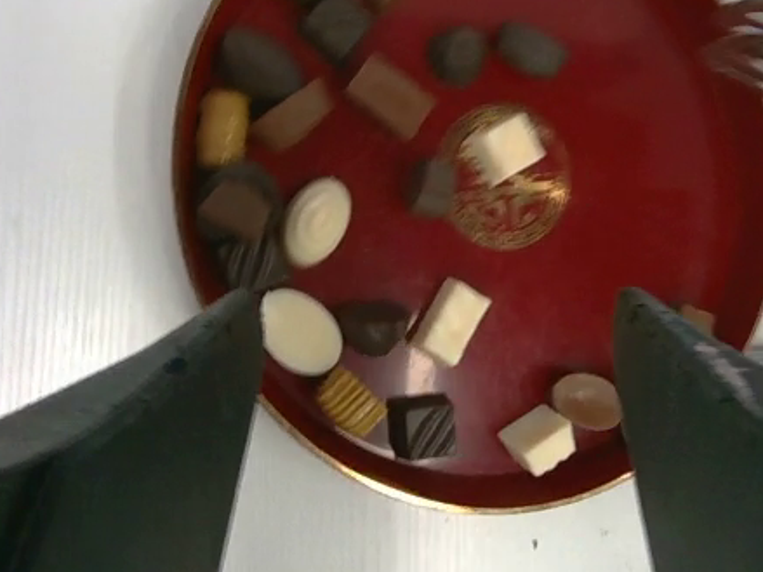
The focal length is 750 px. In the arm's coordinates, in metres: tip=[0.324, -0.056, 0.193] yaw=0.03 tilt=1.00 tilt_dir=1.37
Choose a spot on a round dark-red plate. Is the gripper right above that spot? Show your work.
Round dark-red plate: pixel (635, 66)
Where the gripper would land: (298, 283)
Offset right in the image ≈ 0.175 m
Offset up in the image ≈ 0.110 m
Image right, in the arm's axes = (cos(yaw), sin(yaw)) = (cos(0.03), sin(0.03)) = (1.000, 0.030)
Image up, in the arm's axes = (-sin(yaw), cos(yaw)) = (-0.030, 1.000)
Move = offset right × image right + offset up × image up = 0.175 × (1.000, 0.030) + 0.110 × (-0.030, 1.000) = (0.172, 0.115) m
Target = tip + move = (0.324, -0.056) + (0.172, 0.115) = (0.496, 0.059) m
Length of the move = √(0.172² + 0.115²) = 0.207 m
Lined up (within 0.02 m)? 0.207 ≥ 0.02, so no
